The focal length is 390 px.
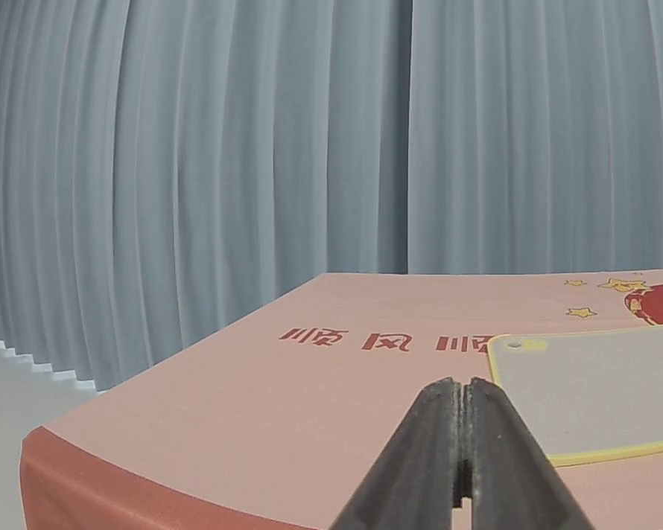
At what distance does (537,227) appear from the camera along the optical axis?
1024 millimetres

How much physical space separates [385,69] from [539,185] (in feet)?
1.950

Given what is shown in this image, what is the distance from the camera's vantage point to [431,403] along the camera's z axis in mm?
81

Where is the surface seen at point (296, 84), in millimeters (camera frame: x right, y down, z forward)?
(-135, -581, 1202)

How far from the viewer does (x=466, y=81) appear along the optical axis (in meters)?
1.023

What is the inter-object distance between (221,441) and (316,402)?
0.077 metres

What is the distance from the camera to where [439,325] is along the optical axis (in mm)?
432

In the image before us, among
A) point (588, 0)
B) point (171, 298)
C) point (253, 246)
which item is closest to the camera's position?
point (588, 0)

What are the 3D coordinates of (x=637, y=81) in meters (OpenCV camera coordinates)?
(0.907, -0.541, 0.826)

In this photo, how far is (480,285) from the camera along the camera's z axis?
0.594 meters

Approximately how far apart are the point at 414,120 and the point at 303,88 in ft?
1.299

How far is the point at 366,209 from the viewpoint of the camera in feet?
3.848

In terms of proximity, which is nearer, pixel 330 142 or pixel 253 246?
pixel 330 142

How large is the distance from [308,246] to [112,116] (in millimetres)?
1039

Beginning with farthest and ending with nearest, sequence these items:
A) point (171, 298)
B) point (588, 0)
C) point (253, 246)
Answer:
1. point (171, 298)
2. point (253, 246)
3. point (588, 0)

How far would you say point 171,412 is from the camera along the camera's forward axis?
0.956 feet

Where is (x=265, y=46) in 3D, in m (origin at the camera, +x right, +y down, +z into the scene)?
(-0.262, -0.730, 1.220)

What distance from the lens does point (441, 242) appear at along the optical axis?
3.732ft

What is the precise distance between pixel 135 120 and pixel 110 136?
6.09 inches

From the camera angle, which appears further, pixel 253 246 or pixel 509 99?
pixel 253 246

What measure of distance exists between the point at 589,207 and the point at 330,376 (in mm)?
1002

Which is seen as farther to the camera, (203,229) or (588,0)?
(203,229)

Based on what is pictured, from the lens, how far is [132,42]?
56.50 inches
